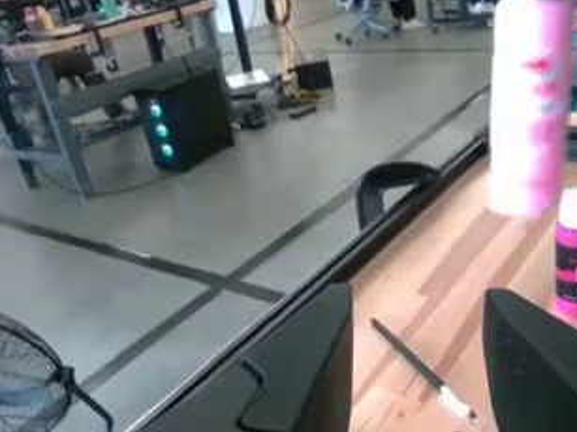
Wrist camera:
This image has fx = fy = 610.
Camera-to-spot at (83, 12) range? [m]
about 3.58 m
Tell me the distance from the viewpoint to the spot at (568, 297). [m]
about 0.45 m
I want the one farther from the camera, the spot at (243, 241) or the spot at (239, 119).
the spot at (239, 119)
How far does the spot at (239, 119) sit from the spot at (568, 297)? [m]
about 3.84 m
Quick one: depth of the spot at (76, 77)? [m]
about 3.53 m
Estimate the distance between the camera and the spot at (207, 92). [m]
about 3.72 m
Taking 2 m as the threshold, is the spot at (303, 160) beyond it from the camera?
yes
